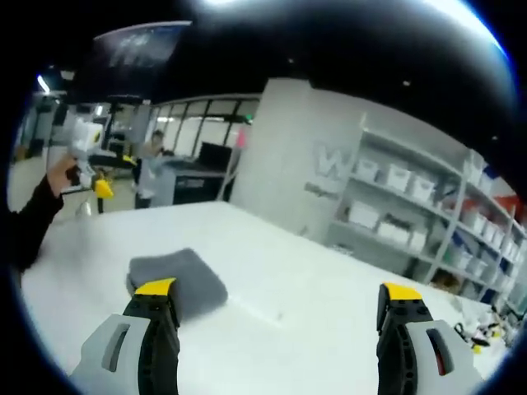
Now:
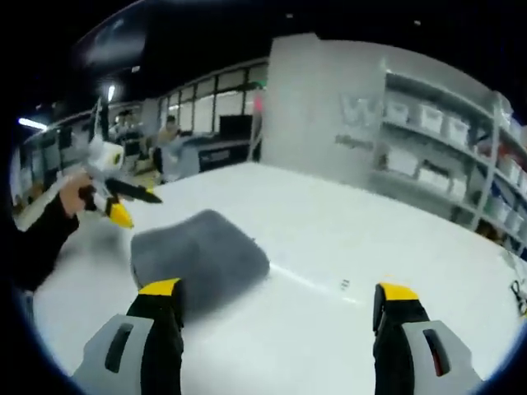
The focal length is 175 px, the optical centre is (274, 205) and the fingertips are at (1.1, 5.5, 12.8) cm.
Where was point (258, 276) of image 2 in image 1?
[218, 303]
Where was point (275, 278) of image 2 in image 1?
[231, 305]
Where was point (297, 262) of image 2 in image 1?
[249, 297]
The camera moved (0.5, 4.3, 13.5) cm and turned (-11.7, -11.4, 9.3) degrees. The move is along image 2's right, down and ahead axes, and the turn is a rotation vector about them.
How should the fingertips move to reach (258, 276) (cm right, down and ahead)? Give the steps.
In image 1: (218, 303)
Lens distortion: too large to triangulate
Estimated depth ≈ 25.8 cm
Right of the camera ≈ -2.6 cm
Down from the camera ≈ 11.3 cm
Offset = (right, down, depth) - fingertips = (-2.6, 11.3, 25.8) - (1.1, 5.5, 12.8) = (-3.7, 5.8, 13.0) cm
Between the fingers? no
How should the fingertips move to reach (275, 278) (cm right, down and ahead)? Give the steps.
In image 1: (231, 305)
Lens distortion: too large to triangulate
Estimated depth ≈ 27.8 cm
Right of the camera ≈ 0.1 cm
Down from the camera ≈ 12.4 cm
Offset = (right, down, depth) - fingertips = (0.1, 12.4, 27.8) - (1.1, 5.5, 12.8) = (-1.0, 6.9, 15.0) cm
Between the fingers? no
